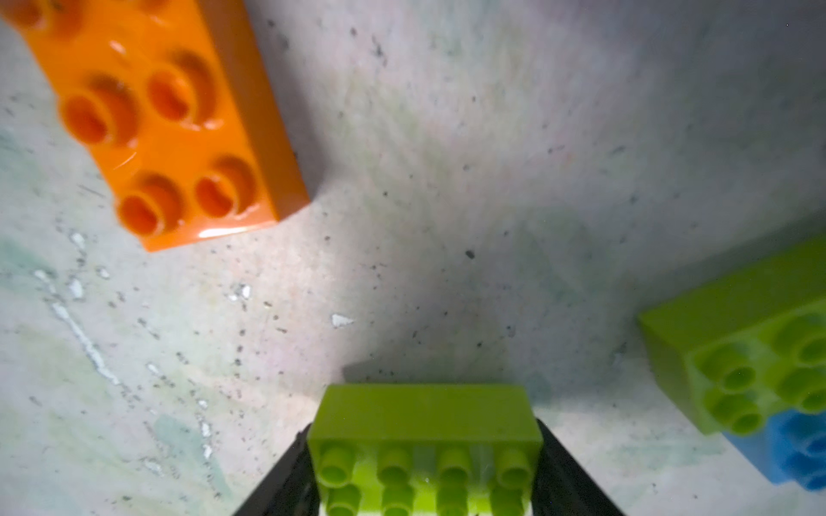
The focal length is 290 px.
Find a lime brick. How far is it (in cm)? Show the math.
Location: (425, 415)
Endpoints: (309, 449), (540, 449)
Apparent span = 540 − 309 = 231 px
Actual span ≈ 6.3 cm
Distance from the camera = focal length × actual span ÷ apparent span = 290 × 6.3 ÷ 231 = 7.9 cm
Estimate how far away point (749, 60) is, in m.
0.064
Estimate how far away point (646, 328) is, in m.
0.086
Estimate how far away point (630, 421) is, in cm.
10.5
